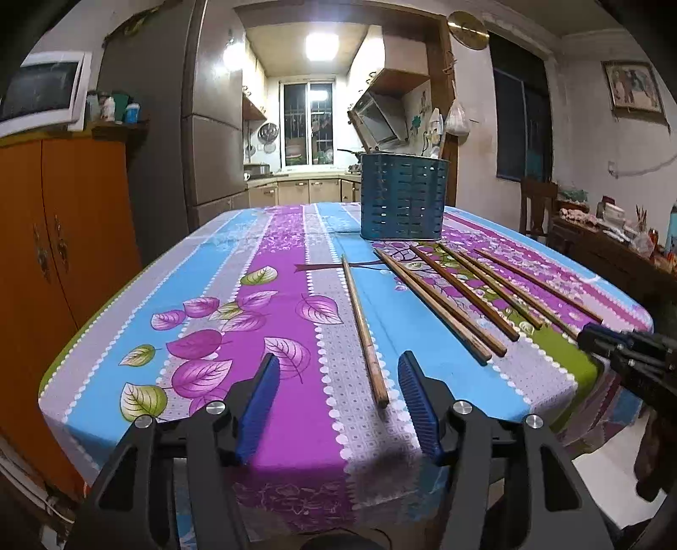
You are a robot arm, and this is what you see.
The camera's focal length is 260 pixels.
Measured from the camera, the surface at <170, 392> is 133 millimeters away.
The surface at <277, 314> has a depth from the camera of 220 millimeters.
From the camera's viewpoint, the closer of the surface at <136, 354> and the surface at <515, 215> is the surface at <136, 354>.
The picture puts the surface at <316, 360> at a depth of 167 millimeters.
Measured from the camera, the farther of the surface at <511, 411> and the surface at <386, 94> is the surface at <386, 94>.
